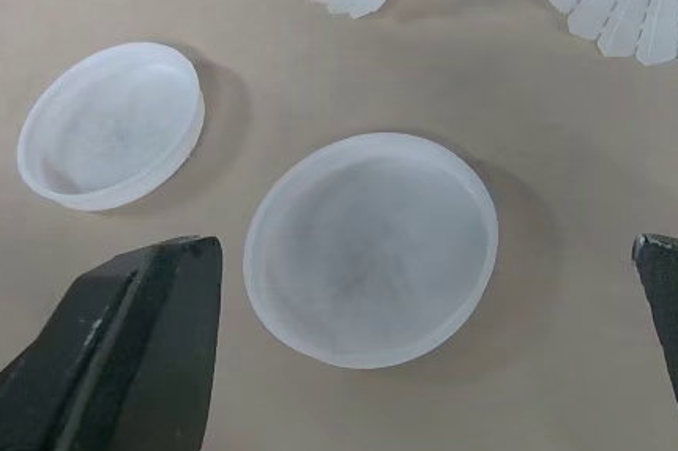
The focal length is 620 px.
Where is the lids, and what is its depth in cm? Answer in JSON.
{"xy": [112, 123], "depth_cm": 21.7}
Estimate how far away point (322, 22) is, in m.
0.218
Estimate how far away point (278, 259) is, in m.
0.167
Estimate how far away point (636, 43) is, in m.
0.177
